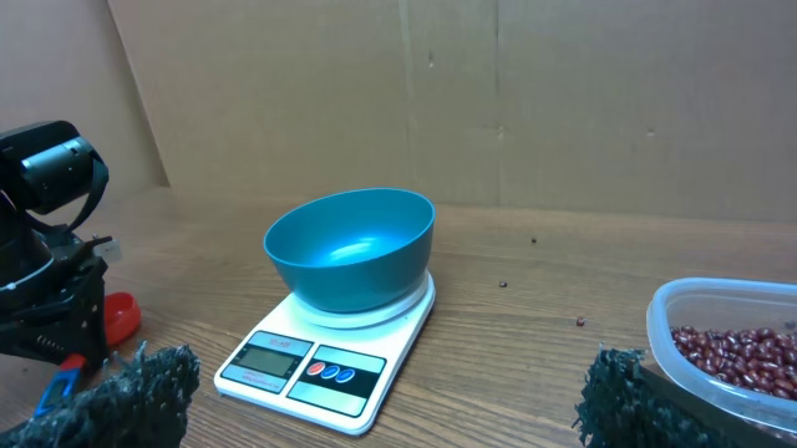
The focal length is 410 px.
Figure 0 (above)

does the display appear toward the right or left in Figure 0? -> left
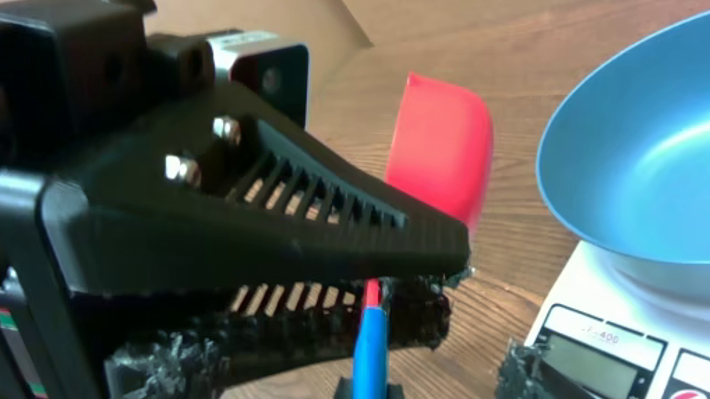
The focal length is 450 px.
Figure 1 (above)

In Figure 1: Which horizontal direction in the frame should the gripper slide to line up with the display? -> right
